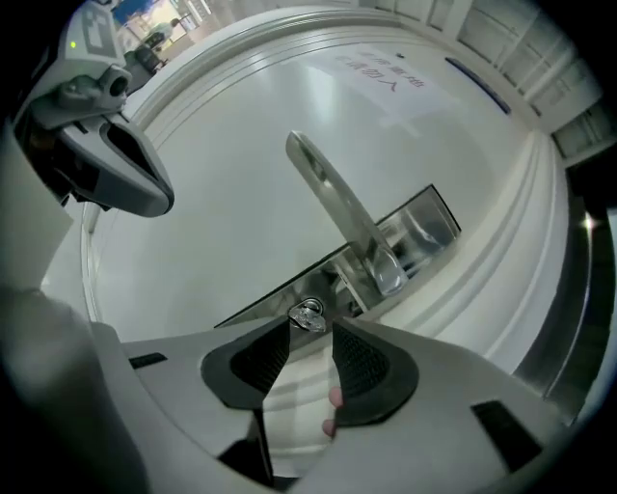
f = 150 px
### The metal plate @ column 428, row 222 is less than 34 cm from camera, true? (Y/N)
Y

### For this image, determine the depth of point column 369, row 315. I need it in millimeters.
Roughly 138 mm

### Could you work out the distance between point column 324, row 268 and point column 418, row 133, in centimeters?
Roughly 23.0 cm

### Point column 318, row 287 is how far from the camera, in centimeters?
Roughly 14.2 cm

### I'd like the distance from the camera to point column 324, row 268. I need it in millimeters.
Roughly 143 mm

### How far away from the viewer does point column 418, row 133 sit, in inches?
Roughly 5.8 in

